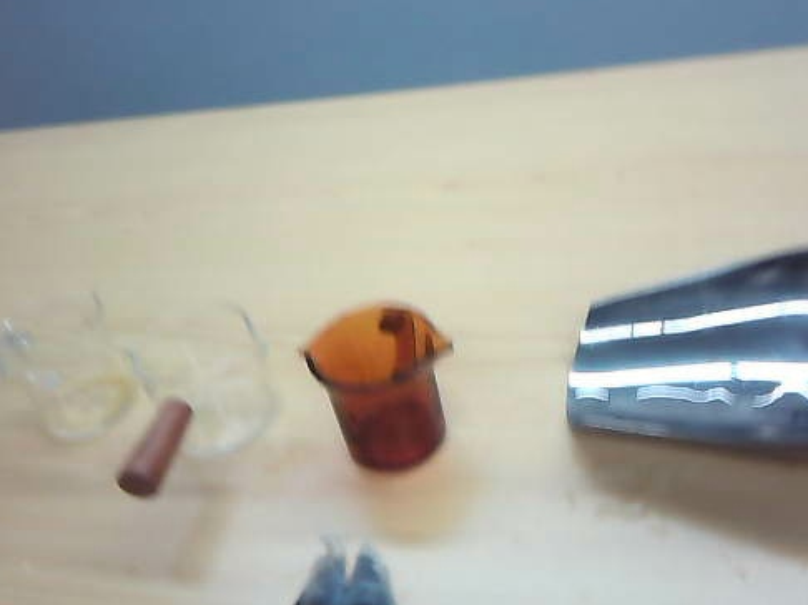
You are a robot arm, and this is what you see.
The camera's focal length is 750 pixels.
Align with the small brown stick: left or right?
Left.
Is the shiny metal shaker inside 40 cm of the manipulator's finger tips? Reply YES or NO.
YES.
